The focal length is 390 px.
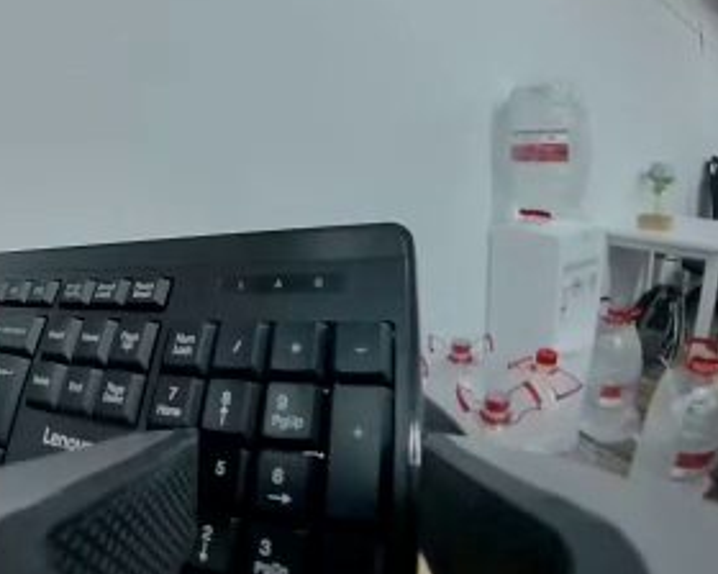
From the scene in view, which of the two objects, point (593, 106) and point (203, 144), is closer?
point (203, 144)

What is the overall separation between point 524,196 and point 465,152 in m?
0.230

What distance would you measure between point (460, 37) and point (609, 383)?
1258mm

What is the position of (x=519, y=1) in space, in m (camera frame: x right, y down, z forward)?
(0.593, -0.964, 1.108)

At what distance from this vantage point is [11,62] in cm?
54.1

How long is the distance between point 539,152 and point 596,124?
63.4 centimetres

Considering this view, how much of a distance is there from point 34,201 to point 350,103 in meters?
0.804

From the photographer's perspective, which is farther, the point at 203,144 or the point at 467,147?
the point at 467,147

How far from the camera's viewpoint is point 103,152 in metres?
0.699

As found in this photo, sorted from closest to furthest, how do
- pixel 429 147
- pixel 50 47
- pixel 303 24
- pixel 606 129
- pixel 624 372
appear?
1. pixel 50 47
2. pixel 303 24
3. pixel 429 147
4. pixel 624 372
5. pixel 606 129

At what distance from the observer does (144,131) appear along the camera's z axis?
2.390ft

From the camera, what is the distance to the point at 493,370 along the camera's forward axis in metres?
1.068

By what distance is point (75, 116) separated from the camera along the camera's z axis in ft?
2.123

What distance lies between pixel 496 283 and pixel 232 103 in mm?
989

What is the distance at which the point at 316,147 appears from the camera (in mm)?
925

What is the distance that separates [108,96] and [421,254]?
0.938 meters

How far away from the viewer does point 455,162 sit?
1138 mm

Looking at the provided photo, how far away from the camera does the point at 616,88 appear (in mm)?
1467

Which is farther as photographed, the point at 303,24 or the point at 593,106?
the point at 593,106

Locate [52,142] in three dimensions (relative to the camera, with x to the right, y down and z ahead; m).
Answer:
(-0.658, -0.304, 0.639)

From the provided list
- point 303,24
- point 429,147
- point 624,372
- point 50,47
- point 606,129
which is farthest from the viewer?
point 606,129

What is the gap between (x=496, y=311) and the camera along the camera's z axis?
1.316 m

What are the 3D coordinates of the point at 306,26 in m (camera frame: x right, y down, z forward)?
(-0.114, -0.644, 0.824)
